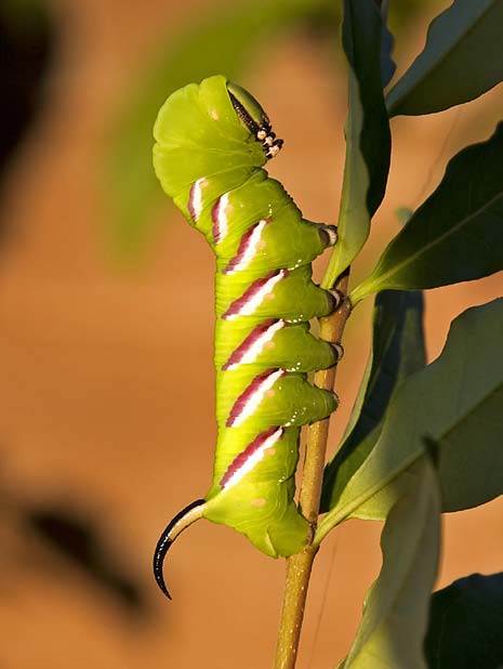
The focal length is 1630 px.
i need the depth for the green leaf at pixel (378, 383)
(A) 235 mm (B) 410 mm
(A) 235 mm

